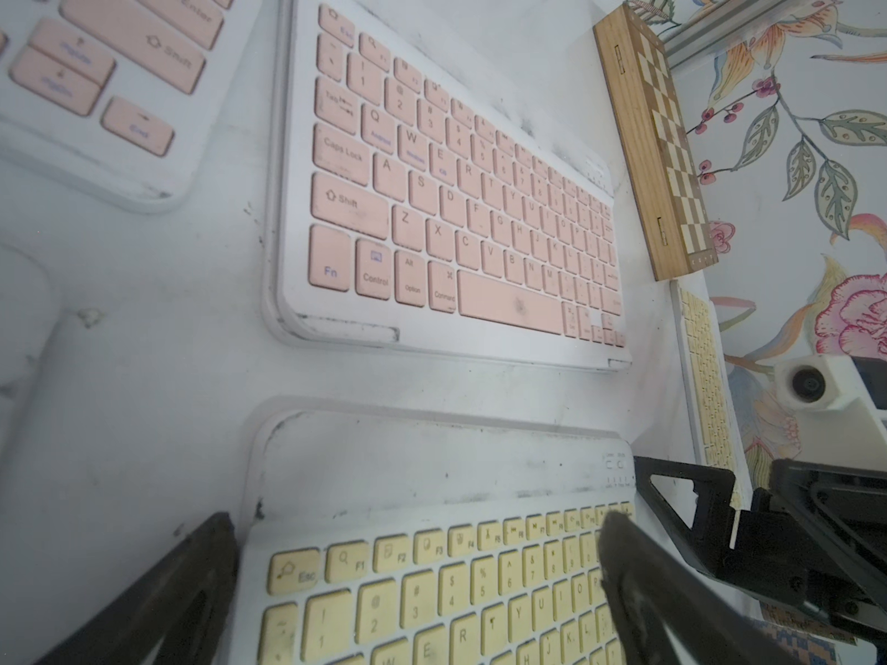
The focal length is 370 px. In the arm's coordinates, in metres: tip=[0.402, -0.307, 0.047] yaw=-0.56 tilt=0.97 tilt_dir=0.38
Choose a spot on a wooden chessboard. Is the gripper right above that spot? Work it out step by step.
Wooden chessboard: at (662, 167)
Spot straight below the gripper: (367, 519)
Gap right in the image ≈ 0.290 m
Gap up in the image ≈ 0.240 m
Image right, in the arm's axes = (cos(yaw), sin(yaw)) = (cos(-0.56), sin(-0.56)) = (0.847, -0.531)
Image up, in the arm's axes = (-sin(yaw), cos(yaw)) = (0.531, 0.847)
Move = gap right × image right + gap up × image up = 0.290 × (0.847, -0.531) + 0.240 × (0.531, 0.847) = (0.373, 0.049) m
Goal = tip + move = (0.402, -0.307) + (0.373, 0.049) = (0.775, -0.258) m
Length of the move = √(0.373² + 0.049²) = 0.376 m
Lined up (within 0.02 m)? 0.376 ≥ 0.02, so no
